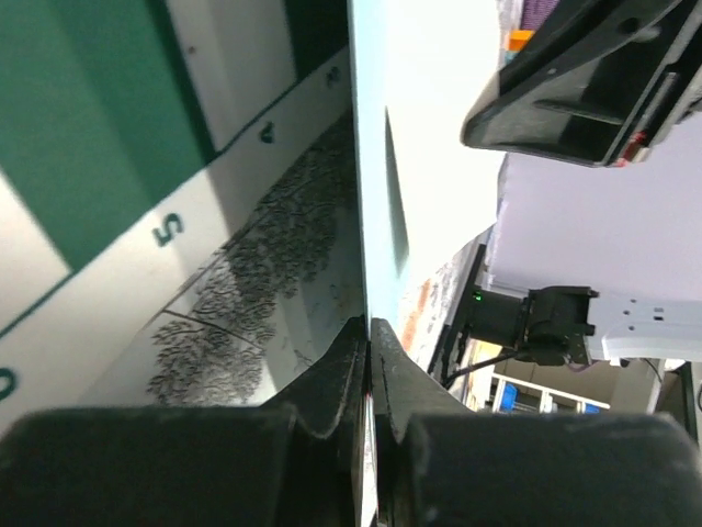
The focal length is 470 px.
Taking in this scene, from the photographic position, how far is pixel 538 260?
34.61 inches

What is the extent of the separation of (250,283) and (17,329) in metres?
0.06

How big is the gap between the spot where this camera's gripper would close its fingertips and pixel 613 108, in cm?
16.1

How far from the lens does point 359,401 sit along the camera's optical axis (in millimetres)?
82

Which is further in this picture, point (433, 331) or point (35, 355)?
point (433, 331)

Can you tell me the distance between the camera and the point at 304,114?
129 millimetres

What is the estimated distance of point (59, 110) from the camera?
0.07 m

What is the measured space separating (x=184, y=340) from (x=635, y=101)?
21.2 cm

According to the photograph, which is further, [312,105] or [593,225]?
[593,225]

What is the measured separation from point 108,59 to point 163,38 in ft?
0.04

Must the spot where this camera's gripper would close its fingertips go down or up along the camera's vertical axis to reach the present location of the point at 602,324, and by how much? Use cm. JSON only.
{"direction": "down", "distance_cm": 4.4}

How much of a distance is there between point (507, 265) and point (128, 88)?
901 mm

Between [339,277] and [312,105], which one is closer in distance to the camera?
[312,105]

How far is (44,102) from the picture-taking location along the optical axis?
0.216 feet

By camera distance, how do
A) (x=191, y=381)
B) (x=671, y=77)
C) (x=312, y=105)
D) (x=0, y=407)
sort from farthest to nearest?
(x=671, y=77), (x=312, y=105), (x=191, y=381), (x=0, y=407)

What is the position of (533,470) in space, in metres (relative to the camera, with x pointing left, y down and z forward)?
(-0.012, 0.014, 0.030)

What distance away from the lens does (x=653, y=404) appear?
3.338 feet

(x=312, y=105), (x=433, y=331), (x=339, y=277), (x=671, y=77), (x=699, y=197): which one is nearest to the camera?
(x=312, y=105)

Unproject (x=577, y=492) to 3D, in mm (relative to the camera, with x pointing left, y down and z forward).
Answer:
(-15, 15, 29)

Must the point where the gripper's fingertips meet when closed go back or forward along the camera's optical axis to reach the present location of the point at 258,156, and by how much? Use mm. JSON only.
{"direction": "back", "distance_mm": 35}

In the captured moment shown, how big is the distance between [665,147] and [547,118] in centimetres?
59.8

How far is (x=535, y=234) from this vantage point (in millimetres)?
844

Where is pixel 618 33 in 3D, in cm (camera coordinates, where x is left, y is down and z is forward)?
(-11.1, -9.5, 18.9)

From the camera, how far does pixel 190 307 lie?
4.09 inches

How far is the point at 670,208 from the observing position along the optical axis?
0.72m

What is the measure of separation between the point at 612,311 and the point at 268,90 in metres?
0.49

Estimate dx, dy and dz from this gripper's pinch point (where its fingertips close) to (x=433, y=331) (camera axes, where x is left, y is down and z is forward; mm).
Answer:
(-69, 40, 271)
